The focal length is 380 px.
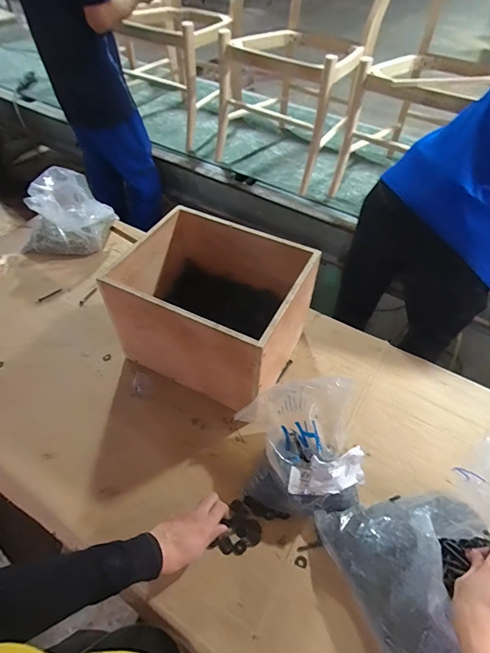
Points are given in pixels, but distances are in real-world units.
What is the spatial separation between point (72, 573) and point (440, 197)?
89.5cm

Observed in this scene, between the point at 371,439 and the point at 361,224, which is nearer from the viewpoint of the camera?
the point at 371,439

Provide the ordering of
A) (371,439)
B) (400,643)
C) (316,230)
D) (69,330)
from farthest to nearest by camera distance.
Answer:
1. (316,230)
2. (69,330)
3. (371,439)
4. (400,643)

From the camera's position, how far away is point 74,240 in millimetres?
1062

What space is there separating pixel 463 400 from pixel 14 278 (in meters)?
1.170

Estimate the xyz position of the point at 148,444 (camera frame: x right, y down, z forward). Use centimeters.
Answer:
(-18.4, 22.4, 72.0)

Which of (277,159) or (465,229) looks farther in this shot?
(277,159)

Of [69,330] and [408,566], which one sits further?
[69,330]

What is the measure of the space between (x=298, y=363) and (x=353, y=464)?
10.85 inches

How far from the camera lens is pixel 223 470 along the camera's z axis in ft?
2.243

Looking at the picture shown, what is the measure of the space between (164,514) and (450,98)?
1.343 m

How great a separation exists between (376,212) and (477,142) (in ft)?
0.812

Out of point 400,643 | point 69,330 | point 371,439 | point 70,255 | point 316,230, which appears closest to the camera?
point 400,643

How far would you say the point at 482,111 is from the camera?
2.409ft

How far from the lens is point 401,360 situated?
2.737 ft

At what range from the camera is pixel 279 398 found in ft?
2.146

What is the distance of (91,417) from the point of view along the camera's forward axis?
75.9 cm

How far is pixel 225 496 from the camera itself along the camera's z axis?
65.5 cm

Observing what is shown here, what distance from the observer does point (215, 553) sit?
23.34 inches

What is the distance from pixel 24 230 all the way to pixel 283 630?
1.189 meters

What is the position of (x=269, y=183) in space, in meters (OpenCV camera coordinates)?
(0.100, -0.579, 1.528)

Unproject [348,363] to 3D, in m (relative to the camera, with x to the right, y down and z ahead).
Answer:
(0.228, 0.081, 0.830)

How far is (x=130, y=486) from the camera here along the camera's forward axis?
66.3 centimetres
